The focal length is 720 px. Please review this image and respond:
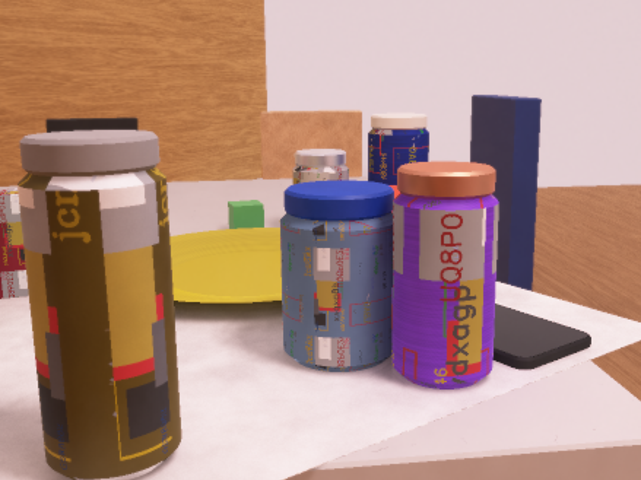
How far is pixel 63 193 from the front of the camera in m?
0.292

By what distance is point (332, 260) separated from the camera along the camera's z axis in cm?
42.1

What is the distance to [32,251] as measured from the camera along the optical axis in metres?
0.305

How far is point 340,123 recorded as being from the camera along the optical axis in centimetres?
199.1

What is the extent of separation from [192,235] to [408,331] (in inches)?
15.52

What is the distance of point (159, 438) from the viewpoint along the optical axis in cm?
33.0

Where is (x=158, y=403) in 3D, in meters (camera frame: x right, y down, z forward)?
(-0.073, 0.073, 0.327)

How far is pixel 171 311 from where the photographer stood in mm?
333

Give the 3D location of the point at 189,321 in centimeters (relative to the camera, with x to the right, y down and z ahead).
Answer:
(-9.8, 6.1, 53.9)

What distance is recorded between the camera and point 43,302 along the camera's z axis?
30.7 centimetres

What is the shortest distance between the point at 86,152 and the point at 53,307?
67mm

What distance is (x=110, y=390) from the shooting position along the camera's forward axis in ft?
1.023

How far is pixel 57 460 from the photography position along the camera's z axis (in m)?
0.324

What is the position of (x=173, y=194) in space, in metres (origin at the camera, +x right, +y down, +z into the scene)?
(-0.228, -0.070, 1.122)

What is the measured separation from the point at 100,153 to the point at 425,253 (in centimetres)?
18.4
